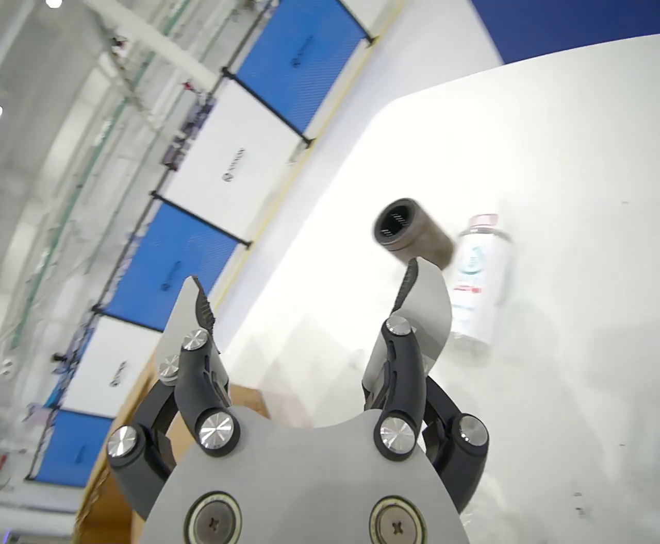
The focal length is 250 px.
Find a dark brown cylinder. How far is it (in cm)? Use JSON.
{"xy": [412, 235], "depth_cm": 21.8}
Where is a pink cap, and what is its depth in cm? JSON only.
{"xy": [484, 220], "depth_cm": 19.7}
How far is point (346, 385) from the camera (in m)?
0.282
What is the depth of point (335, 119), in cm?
277.1
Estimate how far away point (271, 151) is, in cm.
276.6
